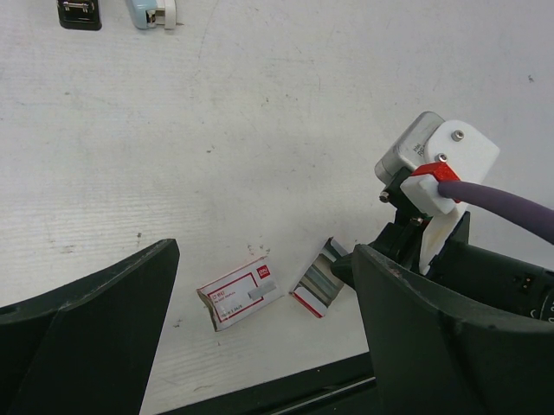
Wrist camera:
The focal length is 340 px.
> The point at (x=86, y=26) is how far from the camera? (Unit: cm) Roughly is fine. Just the number.
29
> Under 60 centimeters from the camera, the point at (x=196, y=105)? Yes or no?
yes
> how far away is the point at (x=505, y=46) from the camera in this shot
(Unit: cm) Roughly is fine. Just the number.
51
> How far away from the viewer does the point at (x=22, y=290) sit? (Unit: cm) Roughly is fine. Just the number.
25
> How far are the point at (x=126, y=277) and the point at (x=196, y=105) from each other? (Unit: cm) Roughly is fine. Just the number.
25
